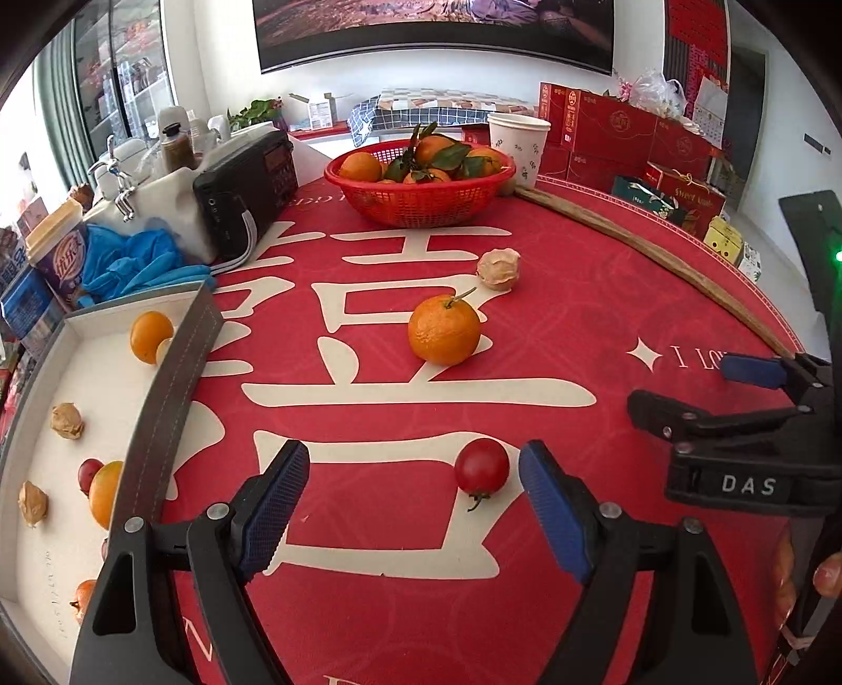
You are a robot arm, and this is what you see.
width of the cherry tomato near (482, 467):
2cm
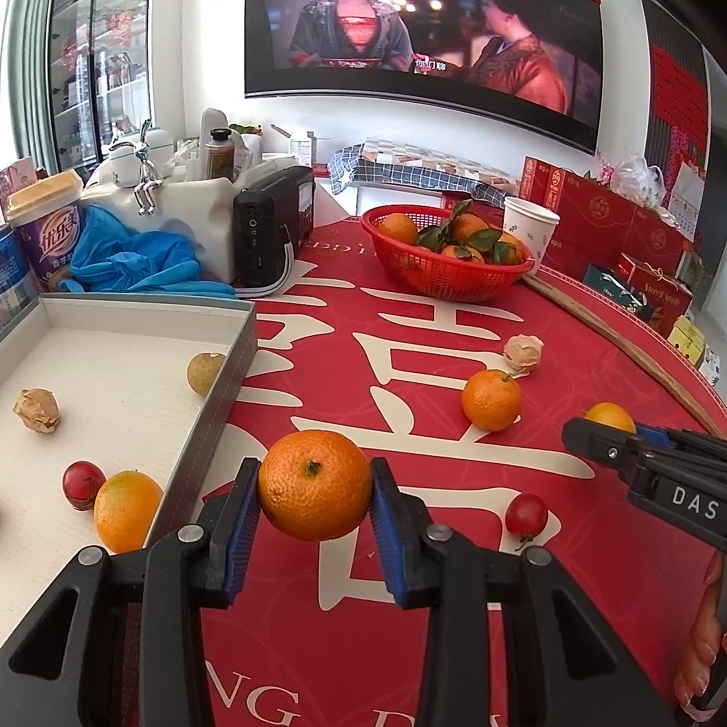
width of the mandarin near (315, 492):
4cm
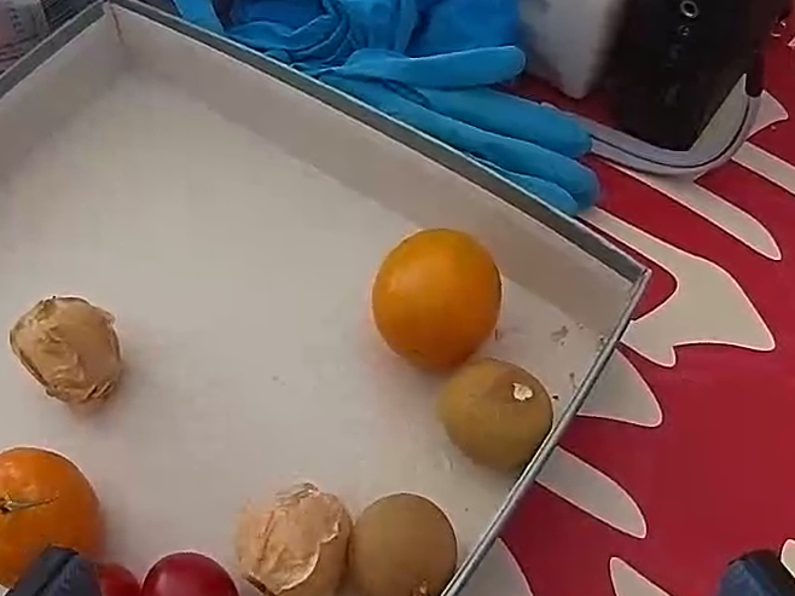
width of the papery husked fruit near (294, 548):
3cm
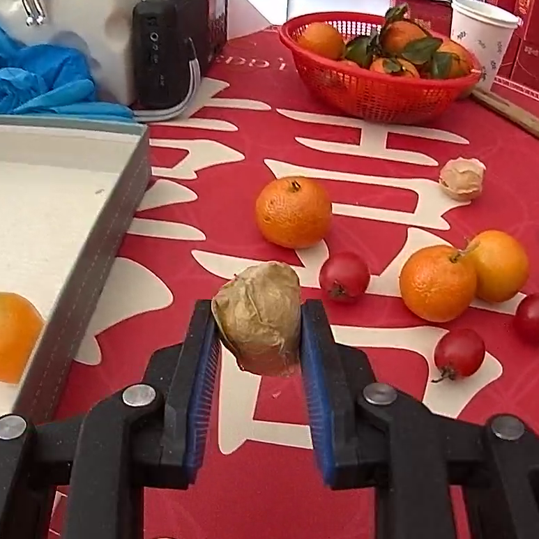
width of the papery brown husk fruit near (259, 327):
2cm
